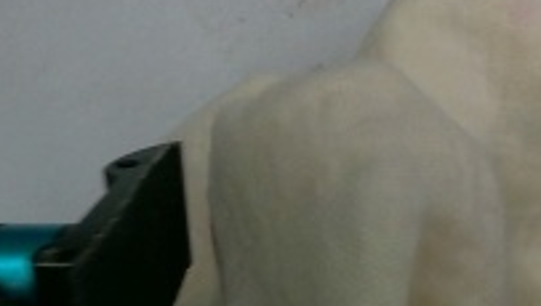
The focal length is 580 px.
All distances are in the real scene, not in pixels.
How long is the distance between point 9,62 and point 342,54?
111 millimetres

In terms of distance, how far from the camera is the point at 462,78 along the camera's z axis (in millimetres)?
115

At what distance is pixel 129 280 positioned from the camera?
0.08m

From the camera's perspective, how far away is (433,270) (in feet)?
0.22

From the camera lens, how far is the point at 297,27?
18.9 centimetres

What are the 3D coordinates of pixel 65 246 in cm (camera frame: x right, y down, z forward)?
(-2.4, 1.1, 7.0)

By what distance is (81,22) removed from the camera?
0.675 ft

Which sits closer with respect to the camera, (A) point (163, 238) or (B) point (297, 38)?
(A) point (163, 238)

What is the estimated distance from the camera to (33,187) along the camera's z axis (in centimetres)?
17.4

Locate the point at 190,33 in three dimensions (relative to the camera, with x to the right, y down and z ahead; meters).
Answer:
(-0.026, -0.040, 0.195)

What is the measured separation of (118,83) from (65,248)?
4.96 inches

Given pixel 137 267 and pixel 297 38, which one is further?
pixel 297 38

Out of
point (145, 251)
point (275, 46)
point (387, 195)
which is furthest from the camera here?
point (275, 46)

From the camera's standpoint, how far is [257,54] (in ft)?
0.61

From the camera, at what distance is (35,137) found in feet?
0.60

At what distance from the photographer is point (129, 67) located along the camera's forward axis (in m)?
0.19

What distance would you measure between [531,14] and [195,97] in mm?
103

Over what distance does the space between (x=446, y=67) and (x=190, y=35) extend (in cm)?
10.3

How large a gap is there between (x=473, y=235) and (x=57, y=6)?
186 millimetres

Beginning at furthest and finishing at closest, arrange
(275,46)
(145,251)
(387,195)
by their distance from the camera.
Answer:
(275,46), (145,251), (387,195)

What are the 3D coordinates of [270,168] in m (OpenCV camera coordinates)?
(0.000, 0.002, 0.073)
